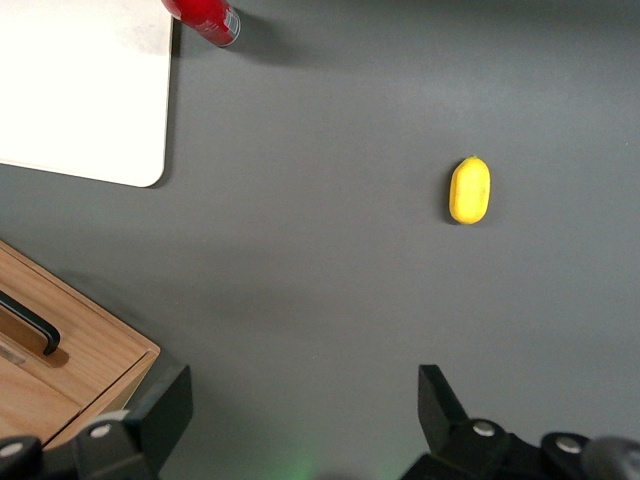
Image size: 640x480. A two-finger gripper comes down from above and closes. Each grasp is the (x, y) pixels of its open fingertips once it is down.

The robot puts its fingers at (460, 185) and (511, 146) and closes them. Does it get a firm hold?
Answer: No

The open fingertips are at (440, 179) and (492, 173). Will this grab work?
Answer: Yes

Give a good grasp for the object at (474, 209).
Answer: [[433, 191], [497, 192]]

